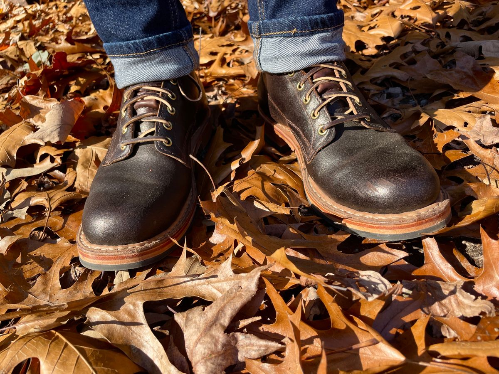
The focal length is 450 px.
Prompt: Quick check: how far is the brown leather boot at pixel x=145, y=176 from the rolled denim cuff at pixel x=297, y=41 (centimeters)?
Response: 20.1 cm

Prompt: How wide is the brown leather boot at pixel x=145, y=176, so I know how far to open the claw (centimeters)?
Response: 9.7 cm

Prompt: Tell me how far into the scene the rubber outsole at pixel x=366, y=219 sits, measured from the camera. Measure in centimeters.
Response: 39.4 cm

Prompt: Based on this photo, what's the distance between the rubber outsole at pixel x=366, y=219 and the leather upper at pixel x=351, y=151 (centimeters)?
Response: 6.6 cm

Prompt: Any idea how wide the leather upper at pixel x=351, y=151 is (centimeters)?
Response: 8.9 cm

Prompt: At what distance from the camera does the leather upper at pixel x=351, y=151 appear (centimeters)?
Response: 41.6 cm

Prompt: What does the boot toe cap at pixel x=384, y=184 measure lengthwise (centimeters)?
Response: 10.5 cm

